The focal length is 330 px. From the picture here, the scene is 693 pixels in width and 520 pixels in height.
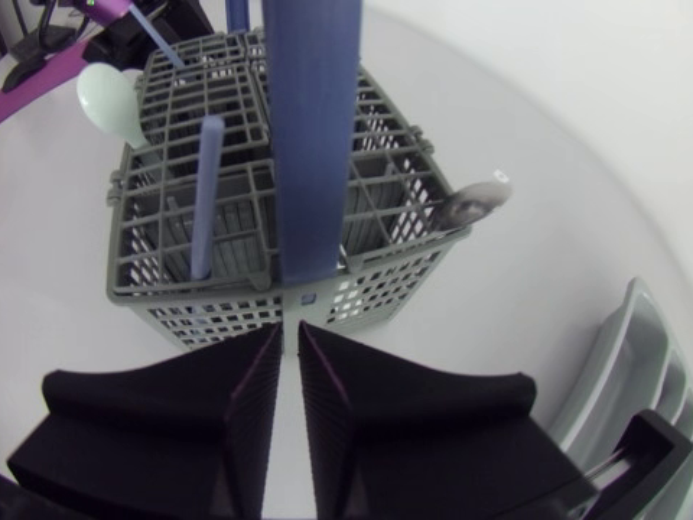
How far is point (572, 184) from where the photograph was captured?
0.370 m

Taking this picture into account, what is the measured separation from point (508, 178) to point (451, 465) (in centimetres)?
36.9

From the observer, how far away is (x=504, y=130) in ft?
1.308

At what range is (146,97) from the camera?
0.500ft

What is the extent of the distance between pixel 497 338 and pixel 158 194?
0.256 meters

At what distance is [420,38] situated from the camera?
21.24 inches

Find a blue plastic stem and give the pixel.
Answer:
(204, 189)

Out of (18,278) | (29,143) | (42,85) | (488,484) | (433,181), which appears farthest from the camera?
(42,85)

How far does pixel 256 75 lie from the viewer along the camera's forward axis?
0.172 m

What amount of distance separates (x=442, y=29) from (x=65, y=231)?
0.718m

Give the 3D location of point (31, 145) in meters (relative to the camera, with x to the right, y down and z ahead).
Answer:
(-0.430, -0.158, 0.275)

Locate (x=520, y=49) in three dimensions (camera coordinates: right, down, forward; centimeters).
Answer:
(33.0, -36.1, 43.9)

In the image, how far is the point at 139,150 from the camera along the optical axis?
134mm

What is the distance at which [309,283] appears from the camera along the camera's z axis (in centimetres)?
13.0

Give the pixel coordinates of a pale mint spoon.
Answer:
(113,104)

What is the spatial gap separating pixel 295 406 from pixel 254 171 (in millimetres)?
148

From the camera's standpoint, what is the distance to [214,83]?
164 millimetres

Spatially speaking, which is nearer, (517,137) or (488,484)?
(488,484)

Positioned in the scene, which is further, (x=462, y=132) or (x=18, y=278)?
(x=462, y=132)
